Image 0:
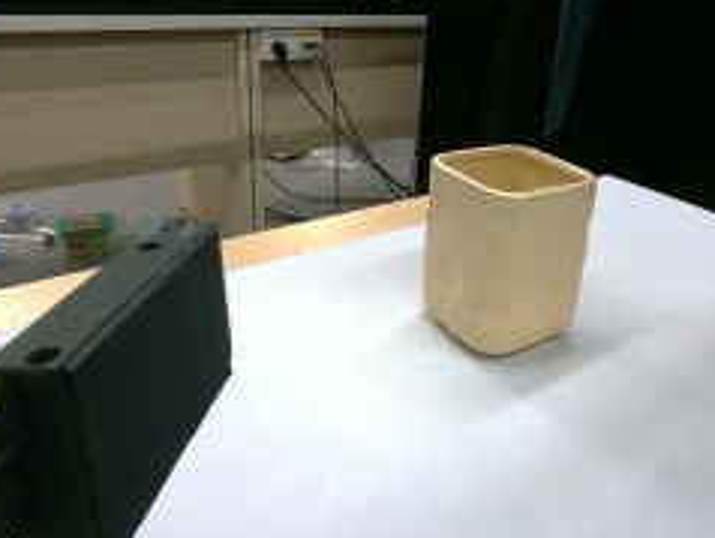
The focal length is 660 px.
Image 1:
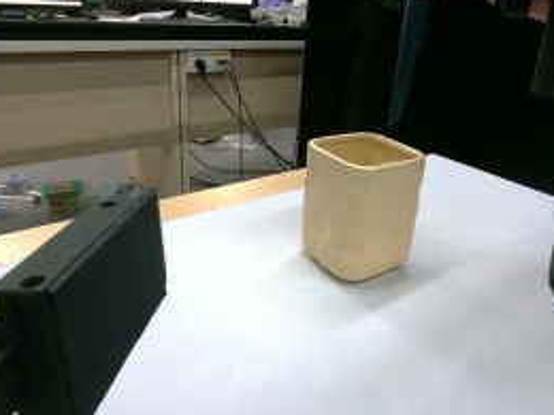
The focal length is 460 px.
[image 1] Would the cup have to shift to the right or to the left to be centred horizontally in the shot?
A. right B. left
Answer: B
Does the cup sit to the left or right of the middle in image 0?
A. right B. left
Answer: A
